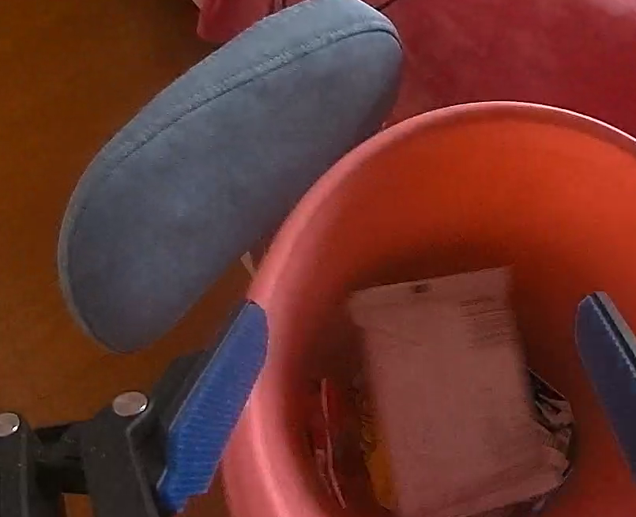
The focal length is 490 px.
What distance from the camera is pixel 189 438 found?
8.1cm

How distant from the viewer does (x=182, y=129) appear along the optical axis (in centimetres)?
20.8

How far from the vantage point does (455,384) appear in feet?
0.790

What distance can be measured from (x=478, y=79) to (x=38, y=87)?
0.856 m

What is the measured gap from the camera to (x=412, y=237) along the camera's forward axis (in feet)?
0.736

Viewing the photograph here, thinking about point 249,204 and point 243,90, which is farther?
point 249,204

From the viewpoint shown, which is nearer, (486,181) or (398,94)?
(486,181)

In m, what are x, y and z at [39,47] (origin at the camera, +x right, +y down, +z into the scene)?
(-0.617, -0.398, 0.835)

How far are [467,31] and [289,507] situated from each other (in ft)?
0.998

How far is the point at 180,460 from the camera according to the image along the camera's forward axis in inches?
3.01

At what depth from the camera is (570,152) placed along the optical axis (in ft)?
0.592

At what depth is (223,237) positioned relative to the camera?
0.820 ft

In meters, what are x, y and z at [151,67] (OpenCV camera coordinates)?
(-0.320, -0.330, 0.805)

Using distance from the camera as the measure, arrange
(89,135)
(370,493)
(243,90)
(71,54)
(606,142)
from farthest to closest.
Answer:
(71,54) > (89,135) > (370,493) > (243,90) > (606,142)

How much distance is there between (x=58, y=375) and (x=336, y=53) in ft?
2.015

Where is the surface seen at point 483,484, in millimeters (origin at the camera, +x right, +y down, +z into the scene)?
(81, 124, 229)

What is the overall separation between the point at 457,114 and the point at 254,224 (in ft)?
0.431

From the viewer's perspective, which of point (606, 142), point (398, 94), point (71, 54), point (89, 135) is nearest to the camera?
point (606, 142)

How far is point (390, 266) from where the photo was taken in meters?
0.244

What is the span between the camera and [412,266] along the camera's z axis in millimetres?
251

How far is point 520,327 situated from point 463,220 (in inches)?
4.32

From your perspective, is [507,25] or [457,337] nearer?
[457,337]

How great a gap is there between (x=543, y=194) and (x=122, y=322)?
0.703ft
